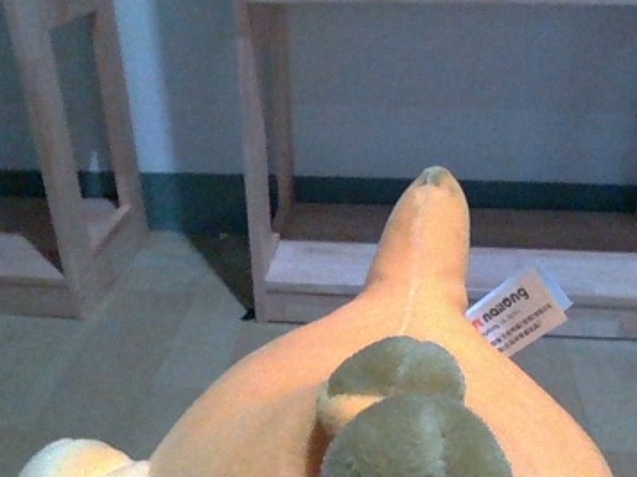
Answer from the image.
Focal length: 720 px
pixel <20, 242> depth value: 1.20 meters
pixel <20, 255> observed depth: 1.16 meters
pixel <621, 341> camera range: 0.99 meters
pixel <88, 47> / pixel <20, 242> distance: 0.36 meters
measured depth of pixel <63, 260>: 1.12 meters
